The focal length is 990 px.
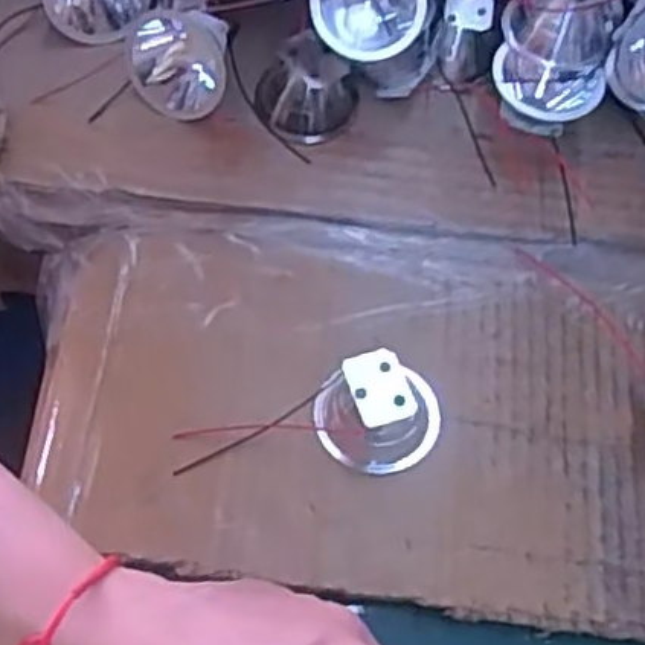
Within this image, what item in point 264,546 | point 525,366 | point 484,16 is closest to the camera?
point 264,546

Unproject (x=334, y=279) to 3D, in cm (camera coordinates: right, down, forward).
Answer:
(0.5, -1.7, 39.0)

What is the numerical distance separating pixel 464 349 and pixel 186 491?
0.385 feet

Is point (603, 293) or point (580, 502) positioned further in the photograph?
point (603, 293)

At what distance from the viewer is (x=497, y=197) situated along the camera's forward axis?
0.401 meters

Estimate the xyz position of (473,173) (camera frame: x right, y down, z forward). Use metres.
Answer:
(0.061, -0.060, 0.406)

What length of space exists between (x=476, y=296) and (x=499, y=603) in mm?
118

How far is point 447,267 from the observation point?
0.392 meters

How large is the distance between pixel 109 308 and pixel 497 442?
0.155 metres

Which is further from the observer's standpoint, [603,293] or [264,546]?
[603,293]

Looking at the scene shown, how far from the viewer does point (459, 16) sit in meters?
0.416

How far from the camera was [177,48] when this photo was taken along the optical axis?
395 mm

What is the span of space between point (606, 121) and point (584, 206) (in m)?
0.047

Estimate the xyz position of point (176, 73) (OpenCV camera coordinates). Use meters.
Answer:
(-0.059, -0.100, 0.397)

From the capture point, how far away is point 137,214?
0.392 metres

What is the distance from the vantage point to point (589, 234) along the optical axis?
399 millimetres

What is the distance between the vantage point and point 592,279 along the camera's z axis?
0.394m

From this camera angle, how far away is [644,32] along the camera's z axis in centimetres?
40.5

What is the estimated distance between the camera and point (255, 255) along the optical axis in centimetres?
39.2

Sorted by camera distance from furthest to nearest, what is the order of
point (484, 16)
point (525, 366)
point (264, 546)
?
point (484, 16) → point (525, 366) → point (264, 546)

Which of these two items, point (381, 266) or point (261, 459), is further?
point (381, 266)

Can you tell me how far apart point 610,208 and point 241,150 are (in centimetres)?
15.0

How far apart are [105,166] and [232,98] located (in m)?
0.059
